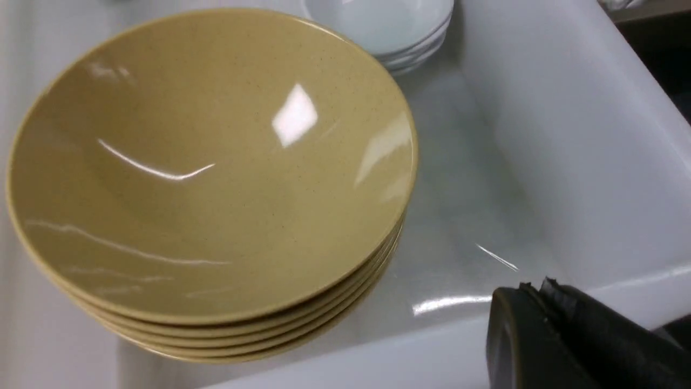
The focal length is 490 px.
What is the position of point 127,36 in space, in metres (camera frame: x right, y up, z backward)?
(-0.137, 0.102, -0.305)

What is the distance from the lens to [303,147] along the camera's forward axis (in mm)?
349

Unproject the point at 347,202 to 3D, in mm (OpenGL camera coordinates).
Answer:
(0, -1, -317)

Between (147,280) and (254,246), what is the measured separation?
0.239ft

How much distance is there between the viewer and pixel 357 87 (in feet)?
1.05

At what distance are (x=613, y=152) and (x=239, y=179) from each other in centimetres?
24.6

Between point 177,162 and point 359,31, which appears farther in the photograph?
point 359,31

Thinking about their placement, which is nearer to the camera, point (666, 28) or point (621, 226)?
point (621, 226)

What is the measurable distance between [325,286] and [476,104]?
0.972ft

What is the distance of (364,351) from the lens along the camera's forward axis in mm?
212

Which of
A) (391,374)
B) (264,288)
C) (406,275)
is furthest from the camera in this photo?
(406,275)

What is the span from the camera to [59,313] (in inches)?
11.85

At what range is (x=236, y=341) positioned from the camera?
0.24 meters

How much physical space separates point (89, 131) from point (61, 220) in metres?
0.06

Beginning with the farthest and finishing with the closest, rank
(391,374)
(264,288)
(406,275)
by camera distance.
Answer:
(406,275) > (264,288) > (391,374)

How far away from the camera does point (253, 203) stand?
1.131 feet

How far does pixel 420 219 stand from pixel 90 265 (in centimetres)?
24.2

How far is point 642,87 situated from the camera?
27.5 centimetres

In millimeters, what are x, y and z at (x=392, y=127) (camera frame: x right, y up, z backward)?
(28, 45, -298)

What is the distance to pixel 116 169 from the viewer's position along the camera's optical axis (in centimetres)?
31.6

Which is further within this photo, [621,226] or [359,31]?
[359,31]

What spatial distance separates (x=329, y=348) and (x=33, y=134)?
229mm

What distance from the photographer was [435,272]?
37.7 cm
